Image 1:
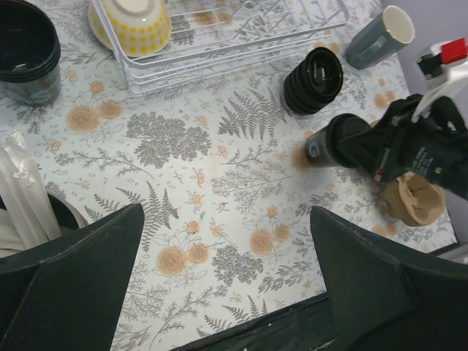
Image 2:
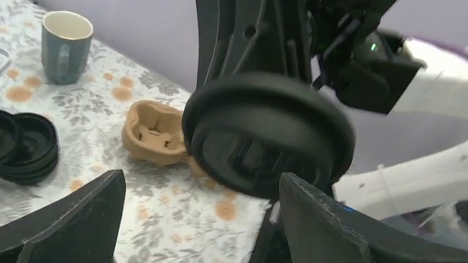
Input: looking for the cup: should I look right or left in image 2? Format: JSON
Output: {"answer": "left"}
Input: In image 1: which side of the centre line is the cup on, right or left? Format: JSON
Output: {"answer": "right"}
